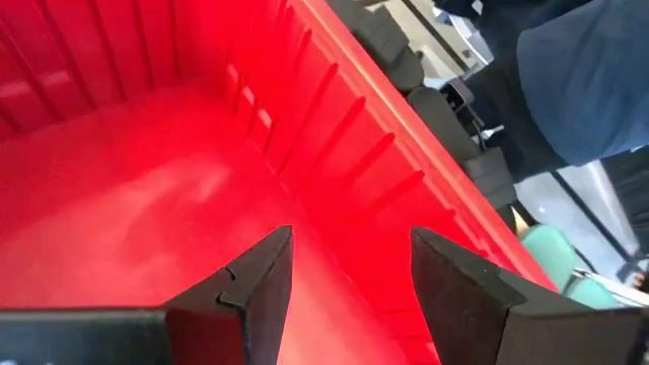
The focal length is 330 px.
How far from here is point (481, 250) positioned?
0.691 feet

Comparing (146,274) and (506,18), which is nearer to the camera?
(146,274)

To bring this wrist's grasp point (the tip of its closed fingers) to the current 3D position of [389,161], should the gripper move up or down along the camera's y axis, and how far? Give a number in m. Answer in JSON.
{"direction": "up", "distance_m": 0.036}

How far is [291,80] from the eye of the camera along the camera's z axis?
0.283 metres

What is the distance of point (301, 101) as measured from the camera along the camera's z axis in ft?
0.945

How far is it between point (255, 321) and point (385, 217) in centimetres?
21.7

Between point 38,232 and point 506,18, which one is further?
point 506,18

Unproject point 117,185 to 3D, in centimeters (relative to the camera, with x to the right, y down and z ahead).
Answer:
(-21.1, -0.1, 32.7)

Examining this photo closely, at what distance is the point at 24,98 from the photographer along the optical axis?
0.954 ft

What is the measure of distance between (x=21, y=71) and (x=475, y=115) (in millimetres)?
551

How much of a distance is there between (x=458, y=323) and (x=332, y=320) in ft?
0.951

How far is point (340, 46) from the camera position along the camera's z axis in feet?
0.747

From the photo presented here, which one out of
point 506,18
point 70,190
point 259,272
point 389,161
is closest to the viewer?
point 259,272

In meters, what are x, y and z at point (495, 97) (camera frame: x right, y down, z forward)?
(0.272, -0.142, 0.528)

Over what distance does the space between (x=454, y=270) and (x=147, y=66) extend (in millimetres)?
381

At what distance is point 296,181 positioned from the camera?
36.7 centimetres

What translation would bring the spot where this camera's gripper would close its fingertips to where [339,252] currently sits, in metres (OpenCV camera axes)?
(0.004, 0.056, 0.257)

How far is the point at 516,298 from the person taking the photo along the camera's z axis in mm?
61

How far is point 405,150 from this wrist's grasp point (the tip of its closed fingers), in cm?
12.8

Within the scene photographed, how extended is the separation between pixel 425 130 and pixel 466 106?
337mm

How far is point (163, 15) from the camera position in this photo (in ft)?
1.018

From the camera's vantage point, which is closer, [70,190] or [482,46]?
[70,190]

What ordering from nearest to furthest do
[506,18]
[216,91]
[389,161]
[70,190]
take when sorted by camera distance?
1. [389,161]
2. [70,190]
3. [216,91]
4. [506,18]

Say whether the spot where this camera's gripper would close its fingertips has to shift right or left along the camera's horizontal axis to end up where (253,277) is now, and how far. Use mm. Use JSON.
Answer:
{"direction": "left", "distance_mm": 26}

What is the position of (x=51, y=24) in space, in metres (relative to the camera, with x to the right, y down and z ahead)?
(-0.217, -0.127, 0.256)

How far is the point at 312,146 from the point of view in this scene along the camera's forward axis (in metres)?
0.307

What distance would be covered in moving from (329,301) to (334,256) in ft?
0.166
